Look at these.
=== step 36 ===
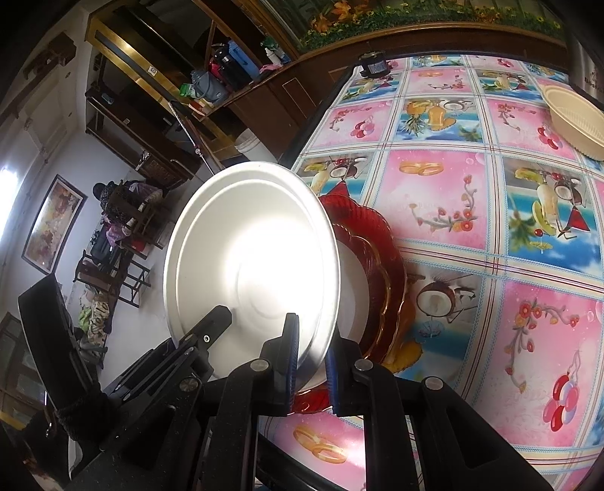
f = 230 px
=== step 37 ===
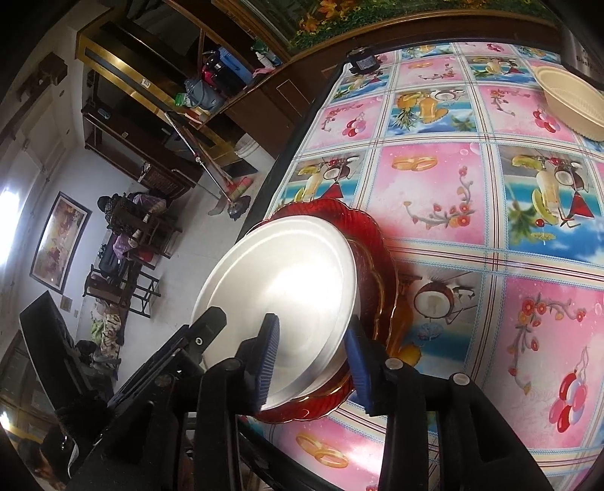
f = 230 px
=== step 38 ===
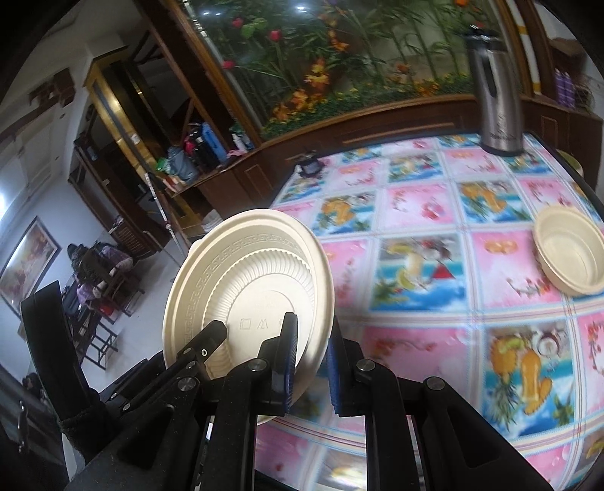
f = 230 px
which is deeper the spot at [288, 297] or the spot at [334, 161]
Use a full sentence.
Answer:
For the spot at [288, 297] versus the spot at [334, 161], the deeper object is the spot at [334, 161].
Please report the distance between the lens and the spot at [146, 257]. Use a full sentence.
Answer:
The spot at [146, 257] is at a depth of 339.6 cm.
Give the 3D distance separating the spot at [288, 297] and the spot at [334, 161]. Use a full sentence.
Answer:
Between the spot at [288, 297] and the spot at [334, 161], the distance is 57.6 cm.
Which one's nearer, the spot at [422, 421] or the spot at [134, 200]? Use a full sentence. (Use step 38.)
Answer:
When the spot at [422, 421] and the spot at [134, 200] are compared by distance to the camera, the closer is the spot at [422, 421].
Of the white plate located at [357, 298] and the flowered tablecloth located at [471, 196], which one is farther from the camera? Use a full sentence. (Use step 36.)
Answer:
Looking at the flowered tablecloth located at [471, 196] and the white plate located at [357, 298], the one further back is the flowered tablecloth.
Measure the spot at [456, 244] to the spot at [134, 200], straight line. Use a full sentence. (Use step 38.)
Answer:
The distance from the spot at [456, 244] to the spot at [134, 200] is 411.7 cm.
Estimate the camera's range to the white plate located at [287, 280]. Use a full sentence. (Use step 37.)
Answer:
The camera sees the white plate located at [287, 280] at a depth of 20.0 cm.
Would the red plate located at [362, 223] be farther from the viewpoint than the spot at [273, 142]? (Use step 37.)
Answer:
Nope
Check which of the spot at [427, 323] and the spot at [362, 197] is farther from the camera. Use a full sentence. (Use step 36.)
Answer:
Looking at the spot at [427, 323] and the spot at [362, 197], the one further back is the spot at [362, 197].
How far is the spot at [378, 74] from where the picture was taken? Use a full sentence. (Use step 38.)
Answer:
The distance between the lens and the spot at [378, 74] is 92.9 cm.
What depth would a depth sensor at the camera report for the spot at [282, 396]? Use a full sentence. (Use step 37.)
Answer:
Judging by eye, the spot at [282, 396] is 10.8 cm from the camera.
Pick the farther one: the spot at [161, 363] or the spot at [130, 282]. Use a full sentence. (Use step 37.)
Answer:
Depth comparison of the spot at [161, 363] and the spot at [130, 282]: the farther is the spot at [130, 282].
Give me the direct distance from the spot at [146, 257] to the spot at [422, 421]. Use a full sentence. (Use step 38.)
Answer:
The spot at [422, 421] lies at a distance from the spot at [146, 257] of about 443.0 cm.
